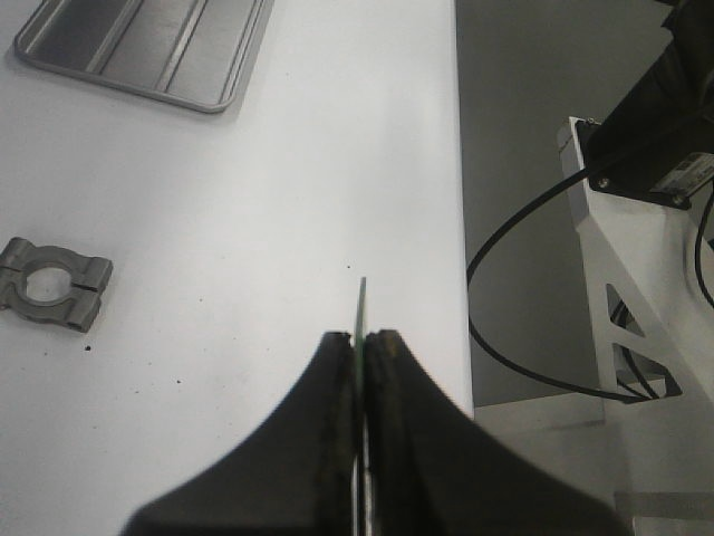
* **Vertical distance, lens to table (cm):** 29
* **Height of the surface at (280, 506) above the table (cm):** 23
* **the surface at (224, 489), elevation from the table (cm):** 22
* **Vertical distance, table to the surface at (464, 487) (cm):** 23
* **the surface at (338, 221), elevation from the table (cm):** 0
